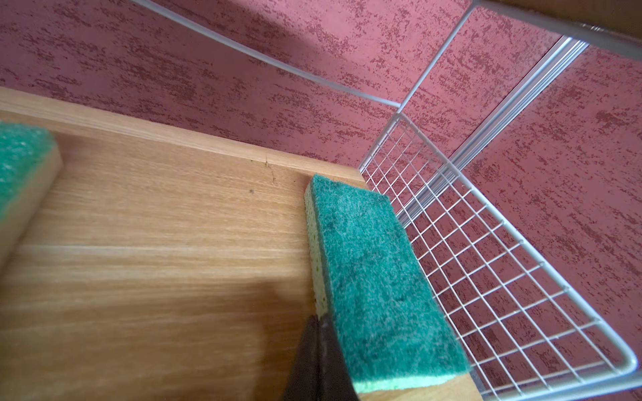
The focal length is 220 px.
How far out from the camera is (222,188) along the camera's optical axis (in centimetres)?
14.5

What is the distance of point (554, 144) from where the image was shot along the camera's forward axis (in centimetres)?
45.5

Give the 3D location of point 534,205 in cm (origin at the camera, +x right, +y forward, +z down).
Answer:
(45.3, 47.1, 1.3)

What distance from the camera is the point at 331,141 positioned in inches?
17.84

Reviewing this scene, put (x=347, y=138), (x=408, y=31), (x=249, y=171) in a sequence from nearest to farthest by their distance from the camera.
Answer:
(x=249, y=171) < (x=408, y=31) < (x=347, y=138)

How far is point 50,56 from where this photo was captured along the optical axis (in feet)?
0.851

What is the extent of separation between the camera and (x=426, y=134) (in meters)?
0.518

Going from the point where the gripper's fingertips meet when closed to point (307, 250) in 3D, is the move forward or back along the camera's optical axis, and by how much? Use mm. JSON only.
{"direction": "forward", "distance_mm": 47}

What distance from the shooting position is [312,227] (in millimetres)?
144

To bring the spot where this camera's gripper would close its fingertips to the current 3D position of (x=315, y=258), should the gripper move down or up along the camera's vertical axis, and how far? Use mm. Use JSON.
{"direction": "up", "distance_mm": 19}

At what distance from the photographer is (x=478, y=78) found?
0.449 m

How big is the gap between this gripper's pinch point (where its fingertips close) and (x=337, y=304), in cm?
1.4

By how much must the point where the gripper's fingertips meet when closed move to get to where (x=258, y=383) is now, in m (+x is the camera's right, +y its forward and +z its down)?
(-0.022, -0.006, 0.016)

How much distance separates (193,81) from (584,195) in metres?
0.686

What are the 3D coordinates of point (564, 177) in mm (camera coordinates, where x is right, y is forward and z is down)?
(479, 438, -40)

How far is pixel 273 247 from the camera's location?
132 millimetres

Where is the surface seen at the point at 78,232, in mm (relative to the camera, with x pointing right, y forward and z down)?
(-101, 95, 13)

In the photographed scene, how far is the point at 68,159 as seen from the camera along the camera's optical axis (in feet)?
0.373

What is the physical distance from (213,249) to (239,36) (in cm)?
28.7

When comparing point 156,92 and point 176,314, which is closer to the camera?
point 176,314

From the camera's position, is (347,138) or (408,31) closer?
(408,31)

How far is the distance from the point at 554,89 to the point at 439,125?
0.224 meters

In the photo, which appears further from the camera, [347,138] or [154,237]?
[347,138]

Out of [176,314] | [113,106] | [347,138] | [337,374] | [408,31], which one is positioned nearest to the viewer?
[337,374]

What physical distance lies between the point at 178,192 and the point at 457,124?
1.935 feet

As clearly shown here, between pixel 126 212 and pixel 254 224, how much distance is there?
0.200 ft

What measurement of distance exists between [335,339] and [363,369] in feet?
0.075
